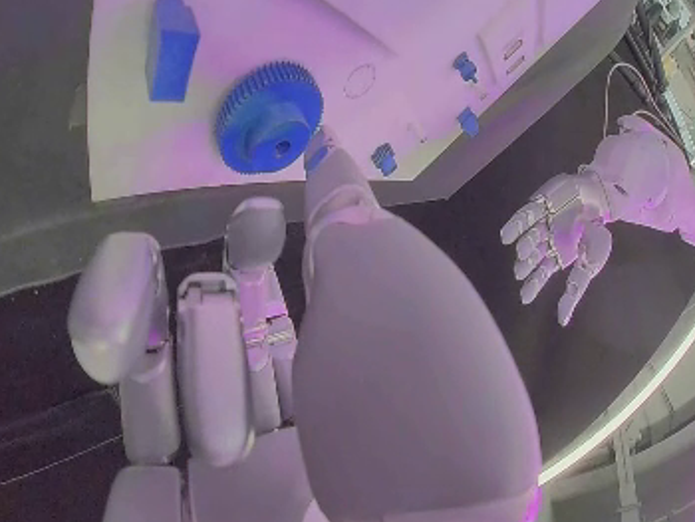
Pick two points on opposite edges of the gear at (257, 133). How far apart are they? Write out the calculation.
Physical size ≈ 5.7 cm
Endpoints: (233, 170), (301, 68)
Apparent size = √((301 − 233)² + (170 − 68)²) = 123 px
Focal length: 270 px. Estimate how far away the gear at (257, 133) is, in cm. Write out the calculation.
Distance = focal length × physical size / apparent size = 270 × 5.7 / 123 = 12.5 cm
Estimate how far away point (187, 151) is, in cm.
13.1
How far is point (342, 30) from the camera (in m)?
0.12
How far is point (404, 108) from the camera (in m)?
0.21
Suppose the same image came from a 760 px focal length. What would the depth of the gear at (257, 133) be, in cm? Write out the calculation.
Distance = focal length × physical size / apparent size = 760 × 5.7 / 123 = 35.2 cm
